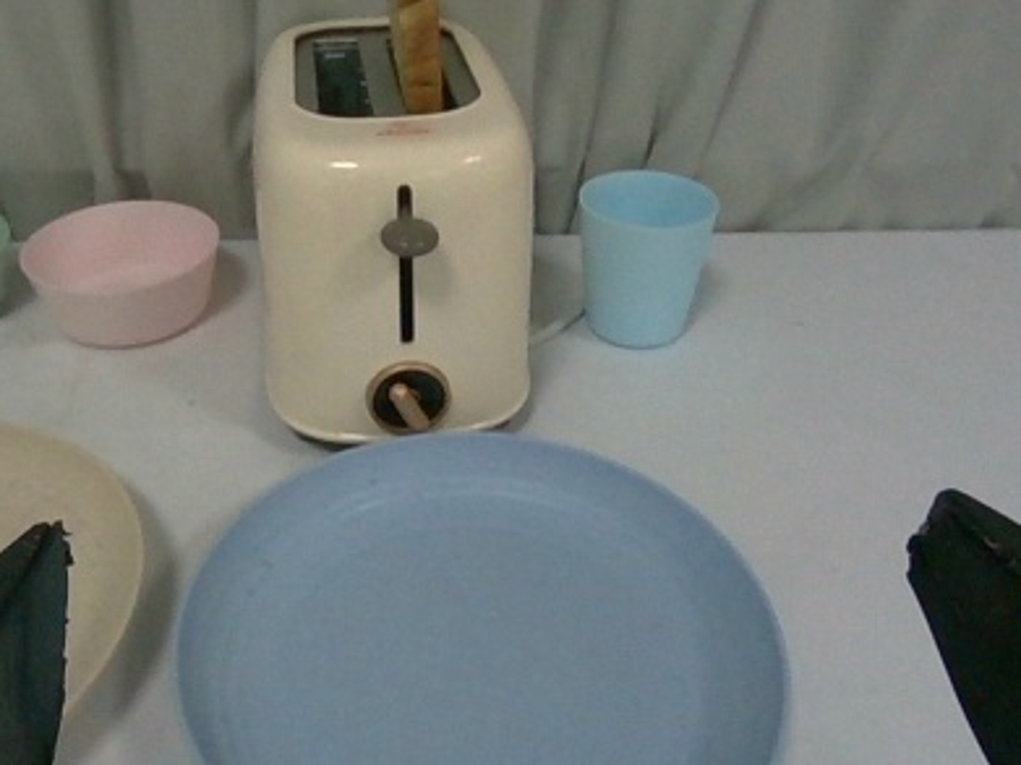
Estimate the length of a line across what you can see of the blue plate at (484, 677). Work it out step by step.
Physical size ≈ 22.2 cm
Edge pixels: (178, 672), (784, 672)
Apparent size = 784 − 178 = 606 px
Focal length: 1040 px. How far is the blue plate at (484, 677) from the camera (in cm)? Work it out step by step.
Depth = focal length × physical size / apparent size = 1040 × 22.2 / 606 = 38.1 cm
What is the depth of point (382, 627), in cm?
42.2
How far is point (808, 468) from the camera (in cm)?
51.5
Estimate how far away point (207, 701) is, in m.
0.383
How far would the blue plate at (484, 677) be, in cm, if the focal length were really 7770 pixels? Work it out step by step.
Depth = focal length × physical size / apparent size = 7770 × 22.2 / 606 = 284.6 cm
